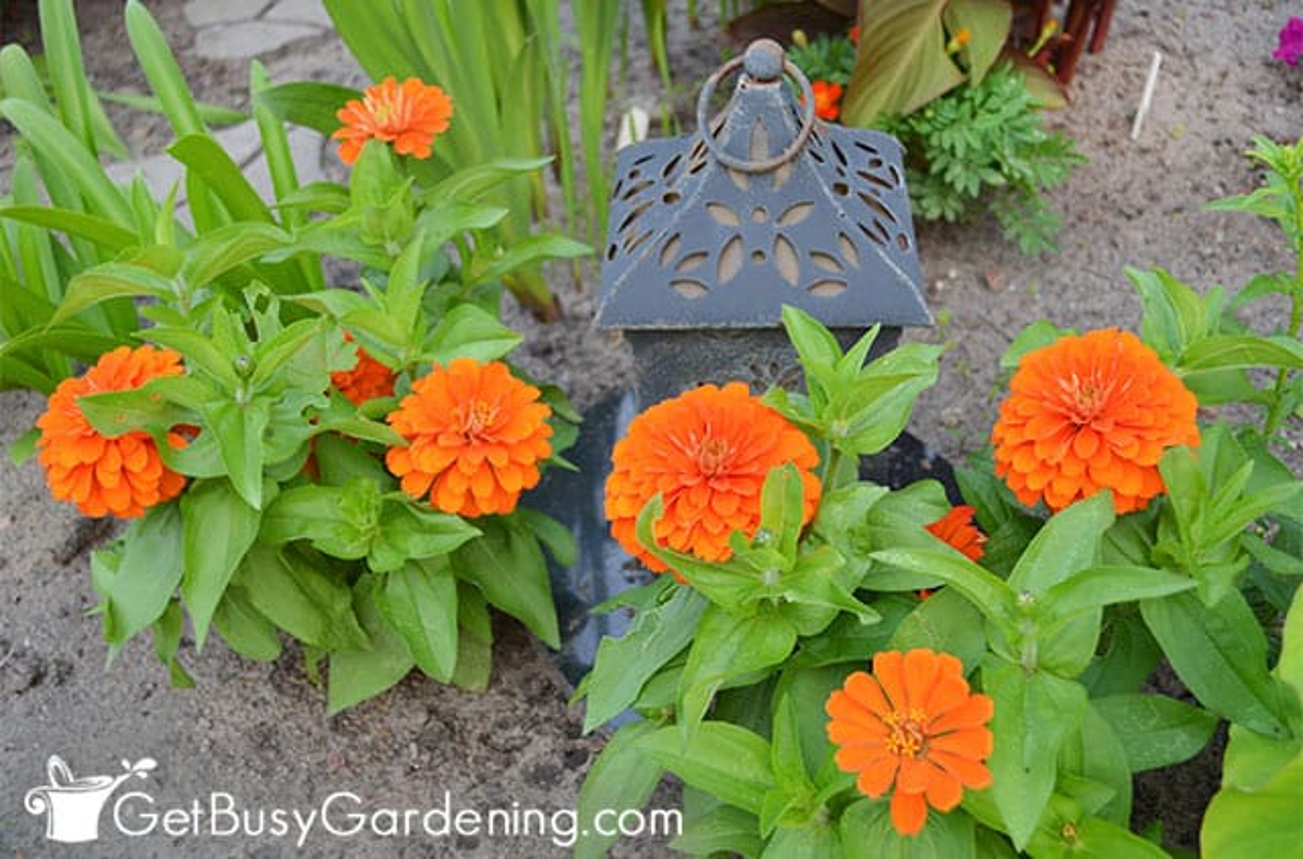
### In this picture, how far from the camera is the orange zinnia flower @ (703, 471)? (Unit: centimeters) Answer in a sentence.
The orange zinnia flower @ (703, 471) appears at a camera distance of 68.4 centimeters.

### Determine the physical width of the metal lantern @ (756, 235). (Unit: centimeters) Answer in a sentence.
For the metal lantern @ (756, 235), the width is 14.3 centimeters.

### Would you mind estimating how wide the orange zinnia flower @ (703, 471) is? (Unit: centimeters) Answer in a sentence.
The orange zinnia flower @ (703, 471) is roughly 7.9 centimeters across.

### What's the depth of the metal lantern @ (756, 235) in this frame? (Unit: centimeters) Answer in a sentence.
The metal lantern @ (756, 235) is at a depth of 77.0 centimeters.

